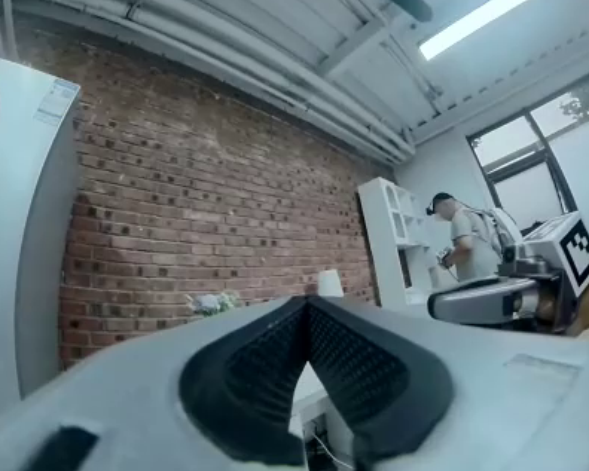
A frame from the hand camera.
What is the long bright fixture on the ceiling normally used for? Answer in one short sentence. It is used to light the room.
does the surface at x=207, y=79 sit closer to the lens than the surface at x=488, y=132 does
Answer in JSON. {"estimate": true}
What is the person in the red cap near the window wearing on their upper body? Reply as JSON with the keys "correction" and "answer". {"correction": "The person's cap is black, not red.", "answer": "a light-coloured short-sleeved shirt"}
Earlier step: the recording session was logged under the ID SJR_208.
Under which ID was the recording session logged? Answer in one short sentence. The recording session was logged under the ID SJR_208.
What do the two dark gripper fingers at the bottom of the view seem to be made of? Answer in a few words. Black rubber or plastic
